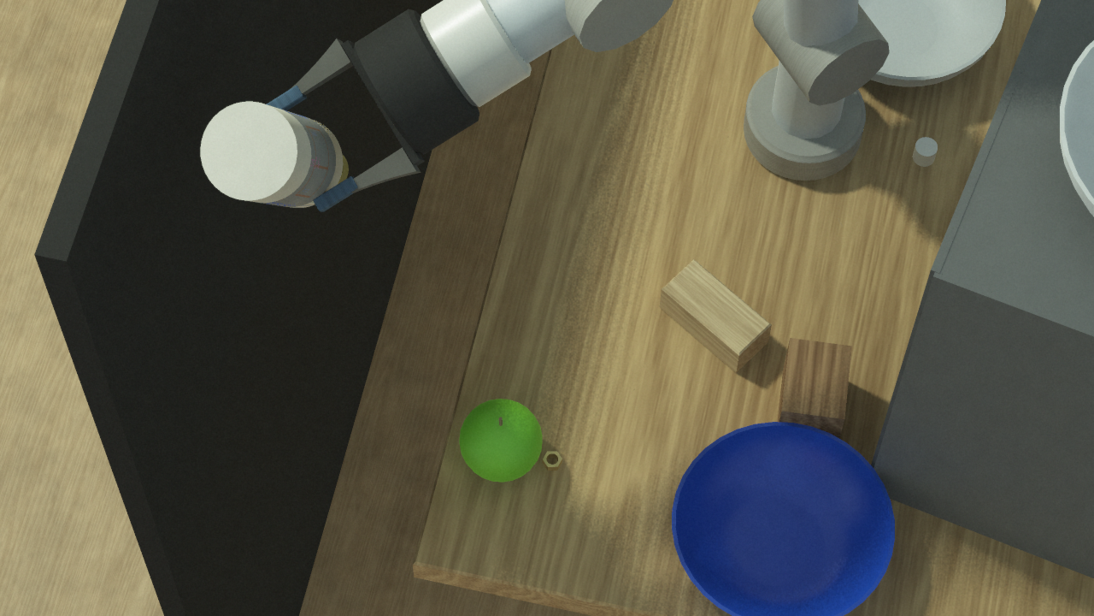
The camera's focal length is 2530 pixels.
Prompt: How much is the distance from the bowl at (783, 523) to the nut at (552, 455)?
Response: 0.6 ft

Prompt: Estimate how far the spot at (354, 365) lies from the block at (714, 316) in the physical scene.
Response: 2.6 ft

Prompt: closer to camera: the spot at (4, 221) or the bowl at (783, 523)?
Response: The bowl at (783, 523)

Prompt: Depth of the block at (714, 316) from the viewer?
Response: 6.3 ft

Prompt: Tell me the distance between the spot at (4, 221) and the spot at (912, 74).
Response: 3.9 ft

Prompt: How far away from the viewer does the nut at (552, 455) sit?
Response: 6.2 ft

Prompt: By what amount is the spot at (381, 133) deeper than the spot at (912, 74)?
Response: 1.5 ft

